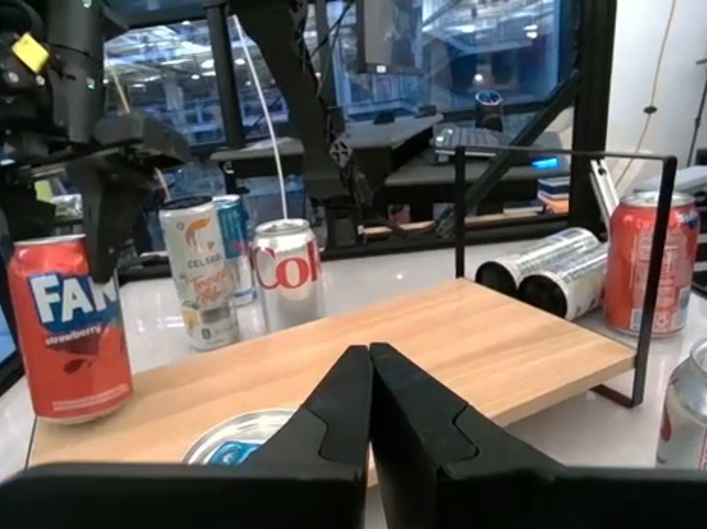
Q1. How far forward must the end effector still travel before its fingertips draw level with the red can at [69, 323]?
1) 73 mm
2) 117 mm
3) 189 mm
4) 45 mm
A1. 3

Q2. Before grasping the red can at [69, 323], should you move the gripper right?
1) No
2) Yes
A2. 1

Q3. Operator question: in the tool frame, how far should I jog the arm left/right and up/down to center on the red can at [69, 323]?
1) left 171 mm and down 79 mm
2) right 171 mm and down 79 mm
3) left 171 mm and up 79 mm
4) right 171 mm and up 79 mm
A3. 1

